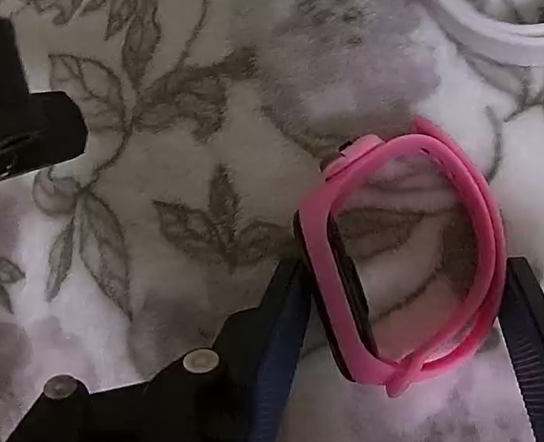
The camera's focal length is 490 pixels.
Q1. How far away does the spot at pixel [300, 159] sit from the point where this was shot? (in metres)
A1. ~0.140 m

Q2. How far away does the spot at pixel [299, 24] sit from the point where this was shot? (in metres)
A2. ~0.146 m

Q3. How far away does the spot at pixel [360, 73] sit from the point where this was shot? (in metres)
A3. ~0.137 m

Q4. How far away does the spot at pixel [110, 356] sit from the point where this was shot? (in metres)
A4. ~0.153 m

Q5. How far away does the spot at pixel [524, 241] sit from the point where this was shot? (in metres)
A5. ~0.117 m

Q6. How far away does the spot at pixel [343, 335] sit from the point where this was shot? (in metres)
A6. ~0.108 m

